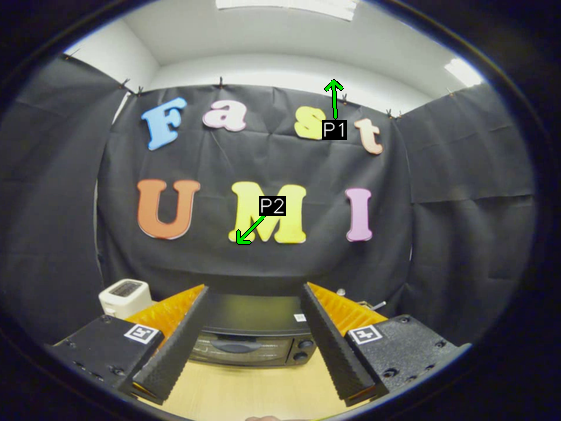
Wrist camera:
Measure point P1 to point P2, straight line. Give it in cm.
151.6 centimetres
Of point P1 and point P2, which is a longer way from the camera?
point P1
